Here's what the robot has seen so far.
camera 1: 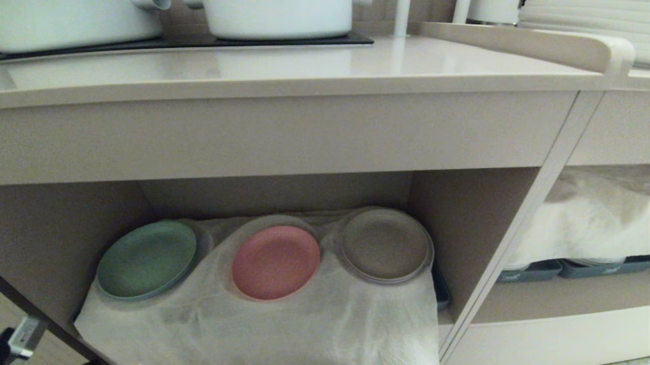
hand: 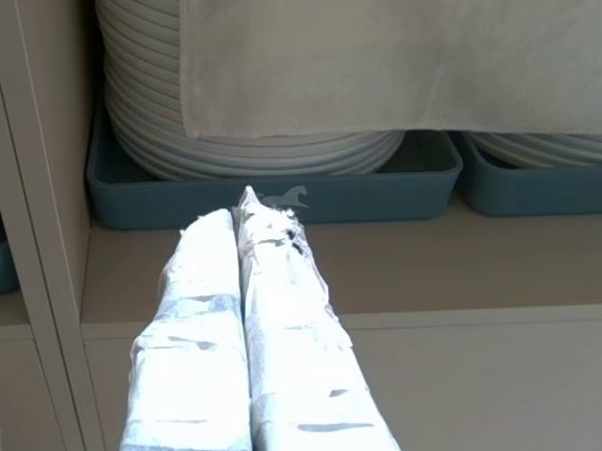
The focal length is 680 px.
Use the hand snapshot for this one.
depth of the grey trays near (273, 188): 456 mm
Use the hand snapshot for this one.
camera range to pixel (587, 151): 492 mm
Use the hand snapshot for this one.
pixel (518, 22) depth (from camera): 404 mm
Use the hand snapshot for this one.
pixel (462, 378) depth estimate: 474 mm
